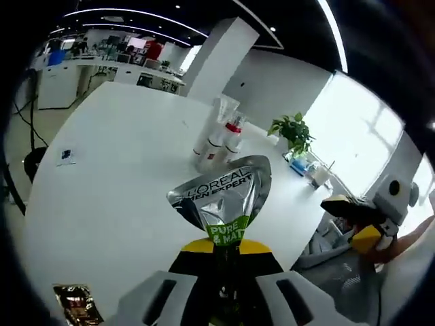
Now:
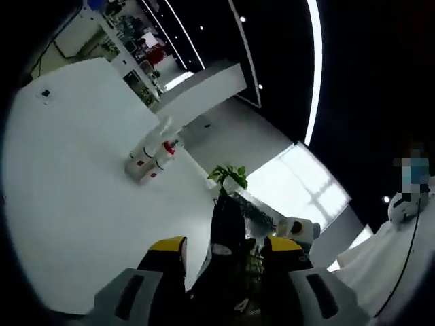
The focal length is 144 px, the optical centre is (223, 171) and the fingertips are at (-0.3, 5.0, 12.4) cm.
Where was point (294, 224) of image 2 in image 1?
[391, 184]
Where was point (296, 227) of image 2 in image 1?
[393, 187]
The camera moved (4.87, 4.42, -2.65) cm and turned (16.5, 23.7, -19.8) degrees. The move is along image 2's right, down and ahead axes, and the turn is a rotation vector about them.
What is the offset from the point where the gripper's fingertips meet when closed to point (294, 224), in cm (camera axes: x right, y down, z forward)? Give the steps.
Match in image 1: (391, 184)
Lens distortion: too large to triangulate
Depth by eye ~ 22.2 cm
Right of the camera ~ 12.6 cm
Down from the camera ~ 9.4 cm
From the fingertips = (right, down, depth) - fingertips = (12.6, 9.4, 22.2) - (-0.3, 5.0, 12.4) = (12.9, 4.4, 9.8) cm
If I closed now, would that point be between the fingertips? no
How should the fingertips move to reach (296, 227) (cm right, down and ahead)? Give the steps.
Match in image 1: (393, 187)
Lens distortion: too large to triangulate
Depth by eye ~ 21.8 cm
Right of the camera ~ 12.8 cm
Down from the camera ~ 9.9 cm
From the fingertips = (right, down, depth) - fingertips = (12.8, 9.9, 21.8) - (-0.3, 5.0, 12.4) = (13.1, 4.9, 9.4) cm
If I closed now, would that point be between the fingertips? no
